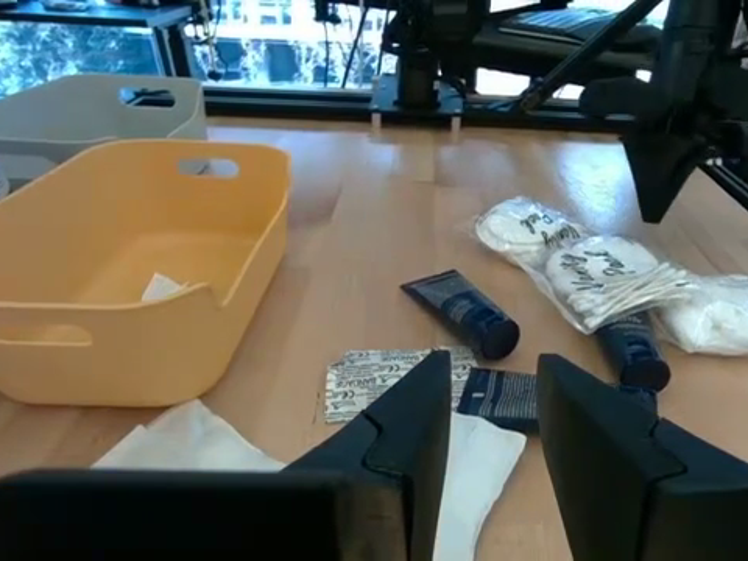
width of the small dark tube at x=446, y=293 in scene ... 3.2 centimeters
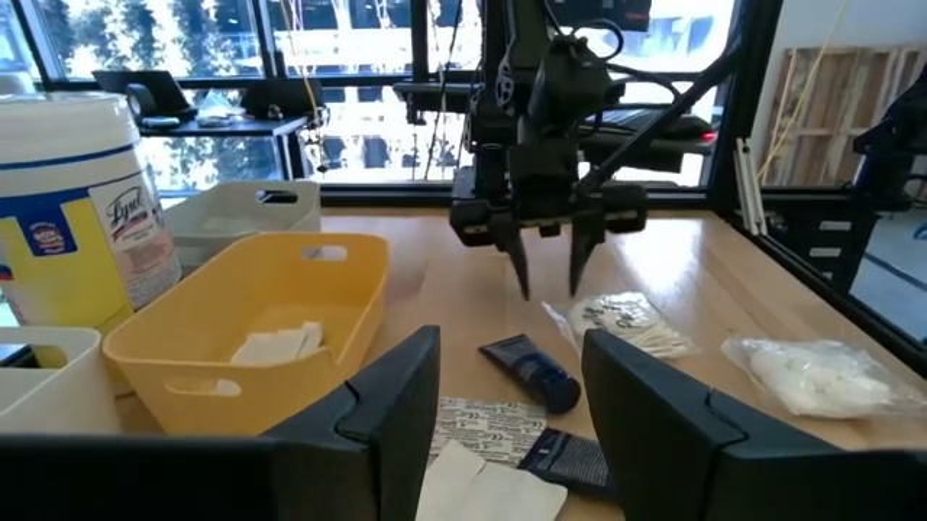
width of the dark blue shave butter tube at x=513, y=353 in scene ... 3.0 centimeters
